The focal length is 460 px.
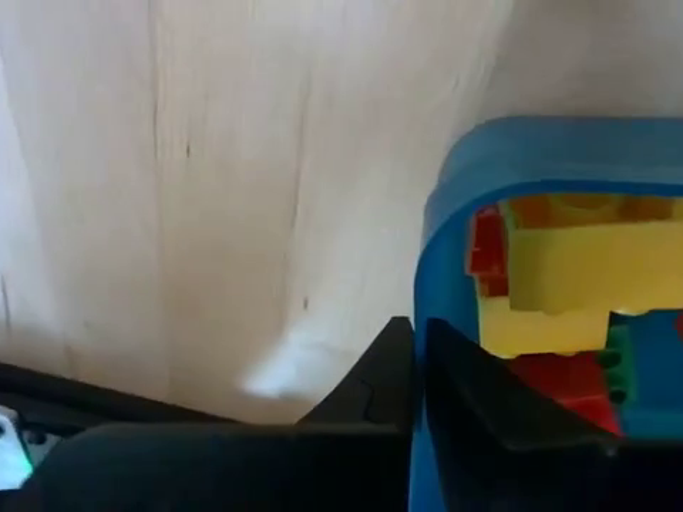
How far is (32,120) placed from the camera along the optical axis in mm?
152

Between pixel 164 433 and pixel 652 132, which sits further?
pixel 652 132

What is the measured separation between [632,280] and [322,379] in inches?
4.93

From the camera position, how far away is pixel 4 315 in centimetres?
20.3

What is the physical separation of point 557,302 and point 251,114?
9.9 centimetres

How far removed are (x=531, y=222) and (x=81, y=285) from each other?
17.0cm

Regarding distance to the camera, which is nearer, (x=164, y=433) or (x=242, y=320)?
(x=164, y=433)

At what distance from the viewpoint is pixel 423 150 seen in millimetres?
135

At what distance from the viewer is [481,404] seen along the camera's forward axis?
64mm

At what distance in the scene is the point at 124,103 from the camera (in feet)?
0.47

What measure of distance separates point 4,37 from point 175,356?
0.410ft

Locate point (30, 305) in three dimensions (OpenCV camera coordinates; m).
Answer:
(-0.130, 0.021, 0.197)

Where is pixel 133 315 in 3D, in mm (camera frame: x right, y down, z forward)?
(-84, 24, 190)

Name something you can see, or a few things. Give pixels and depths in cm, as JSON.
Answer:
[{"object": "yellow block", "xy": [602, 270], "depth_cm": 9.8}]

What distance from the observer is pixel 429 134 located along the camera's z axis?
13.2 centimetres

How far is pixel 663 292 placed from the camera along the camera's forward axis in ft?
0.33

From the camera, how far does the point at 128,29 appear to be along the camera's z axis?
5.21 inches

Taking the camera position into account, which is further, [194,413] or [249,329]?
[194,413]
